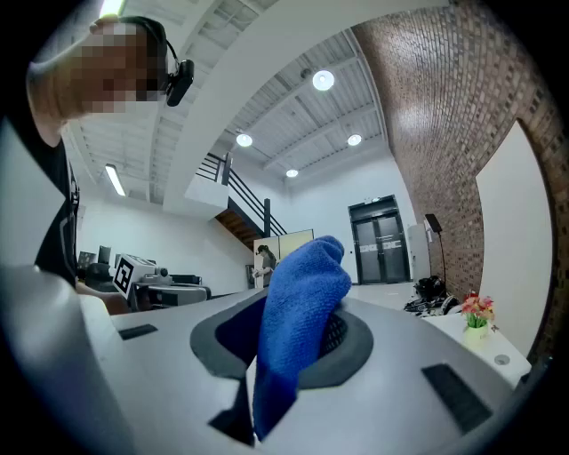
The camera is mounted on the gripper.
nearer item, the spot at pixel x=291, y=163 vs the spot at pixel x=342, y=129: The spot at pixel x=342, y=129.
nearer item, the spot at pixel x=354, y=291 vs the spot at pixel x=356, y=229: The spot at pixel x=354, y=291.
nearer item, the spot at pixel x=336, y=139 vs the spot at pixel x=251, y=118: The spot at pixel x=251, y=118.
